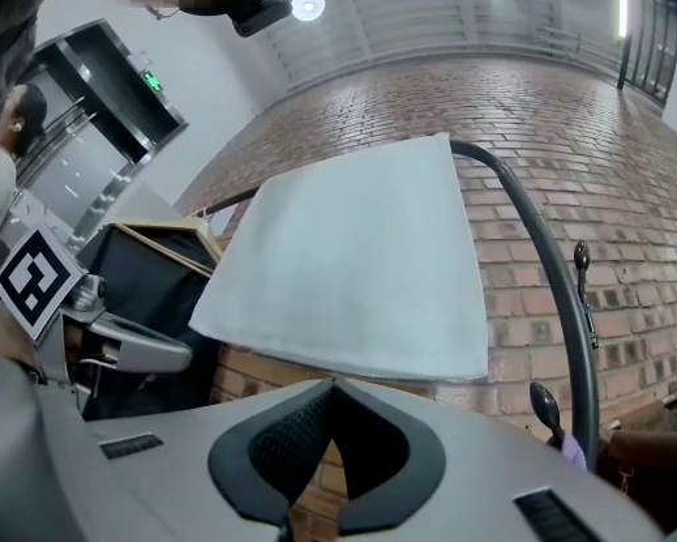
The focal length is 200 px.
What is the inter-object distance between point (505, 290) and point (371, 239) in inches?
12.95

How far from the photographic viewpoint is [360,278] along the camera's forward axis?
22.1 centimetres

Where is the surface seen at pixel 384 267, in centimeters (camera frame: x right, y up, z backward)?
(5.0, 0.4, -21.1)

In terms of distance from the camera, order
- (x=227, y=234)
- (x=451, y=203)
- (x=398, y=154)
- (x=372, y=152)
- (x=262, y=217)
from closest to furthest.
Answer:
(x=451, y=203)
(x=398, y=154)
(x=372, y=152)
(x=262, y=217)
(x=227, y=234)

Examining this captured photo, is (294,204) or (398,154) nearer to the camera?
(398,154)

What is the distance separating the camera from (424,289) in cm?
18.7

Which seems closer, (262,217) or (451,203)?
(451,203)

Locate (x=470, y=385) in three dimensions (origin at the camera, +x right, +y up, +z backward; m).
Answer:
(0.234, -0.202, -0.280)

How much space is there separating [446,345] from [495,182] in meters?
0.576

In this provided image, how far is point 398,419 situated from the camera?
0.210 ft

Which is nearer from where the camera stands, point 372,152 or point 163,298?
point 372,152

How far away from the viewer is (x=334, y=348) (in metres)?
0.200

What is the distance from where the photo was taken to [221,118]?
2.169 meters

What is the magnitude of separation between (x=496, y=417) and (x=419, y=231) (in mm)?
347

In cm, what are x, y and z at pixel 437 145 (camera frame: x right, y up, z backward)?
(16.3, 20.7, -27.4)

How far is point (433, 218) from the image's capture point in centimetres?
20.9

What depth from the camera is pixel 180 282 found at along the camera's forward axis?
1.480 ft

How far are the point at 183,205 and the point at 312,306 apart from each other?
195.4 centimetres

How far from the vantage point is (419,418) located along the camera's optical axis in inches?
2.49

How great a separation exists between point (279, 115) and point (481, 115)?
2.161 meters

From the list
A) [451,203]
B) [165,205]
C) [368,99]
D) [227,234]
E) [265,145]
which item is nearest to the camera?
[451,203]

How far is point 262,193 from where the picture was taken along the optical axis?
1.355 feet

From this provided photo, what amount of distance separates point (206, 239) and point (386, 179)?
0.528 meters
